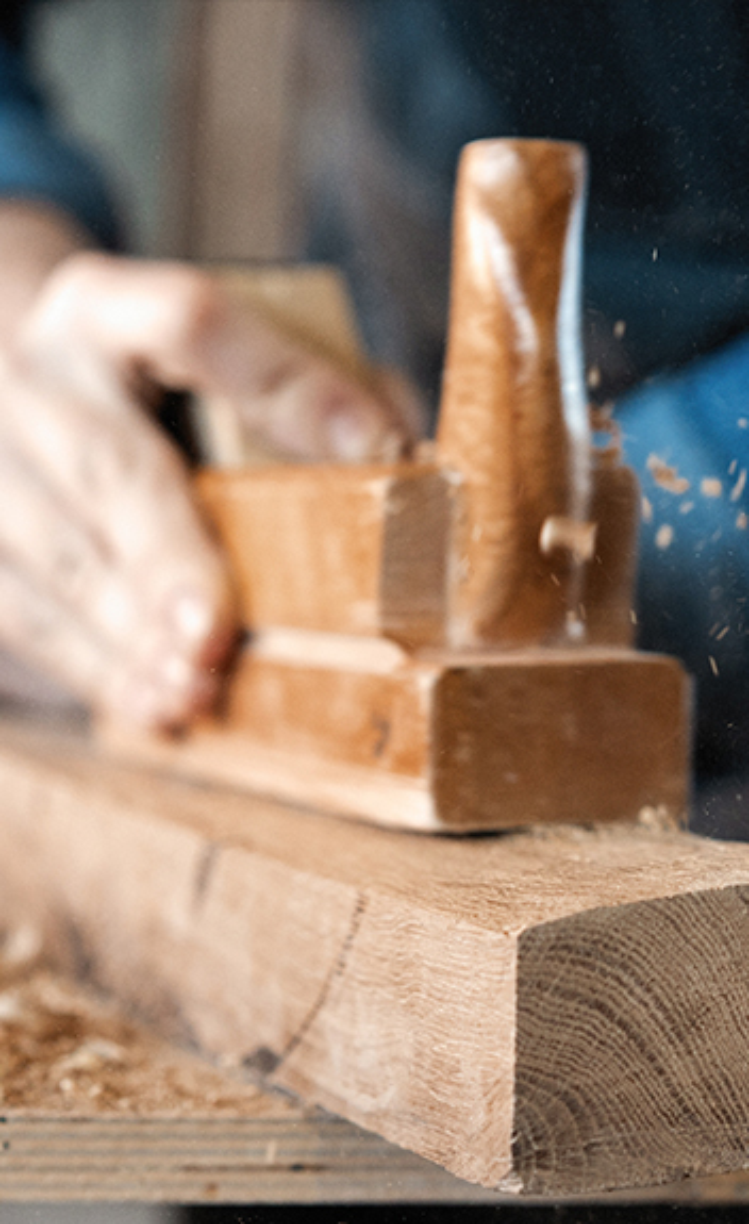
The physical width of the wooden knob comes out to 3.4 cm.
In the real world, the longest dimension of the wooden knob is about 12.1 cm.
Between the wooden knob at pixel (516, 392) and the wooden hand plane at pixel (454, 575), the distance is 4.7 cm.
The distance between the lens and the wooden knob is 48.7 cm.
